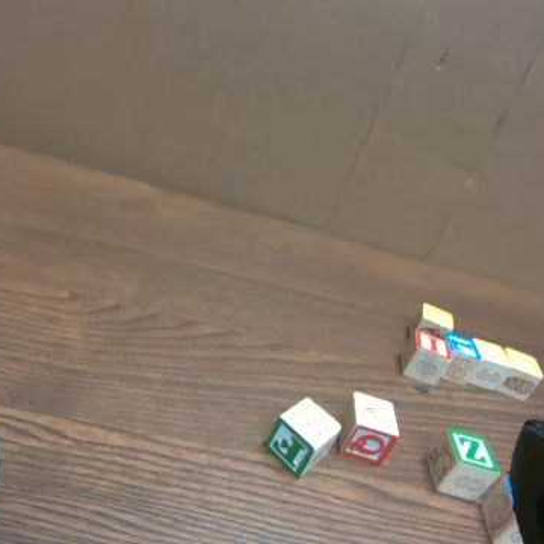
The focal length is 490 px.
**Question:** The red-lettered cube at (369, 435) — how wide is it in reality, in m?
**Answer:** approximately 0.034 metres

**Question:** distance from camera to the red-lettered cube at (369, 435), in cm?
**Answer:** approximately 31.5 centimetres

